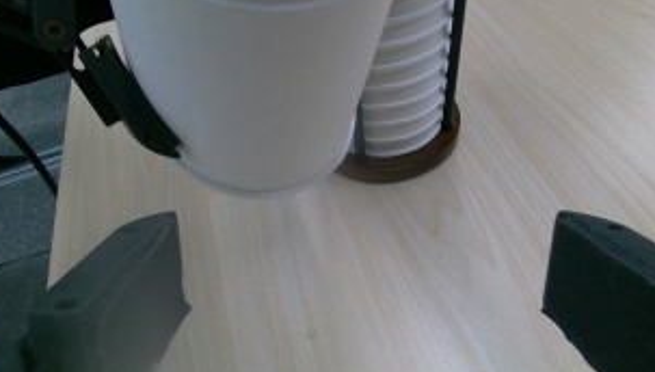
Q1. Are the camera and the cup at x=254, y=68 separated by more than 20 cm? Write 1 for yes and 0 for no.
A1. 0

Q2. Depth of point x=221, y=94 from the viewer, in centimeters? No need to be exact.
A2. 13 cm

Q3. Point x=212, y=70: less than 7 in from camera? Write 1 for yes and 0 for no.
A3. 1

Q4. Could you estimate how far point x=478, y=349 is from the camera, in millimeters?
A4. 231 mm

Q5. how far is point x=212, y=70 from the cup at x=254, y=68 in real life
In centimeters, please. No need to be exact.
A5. 1 cm

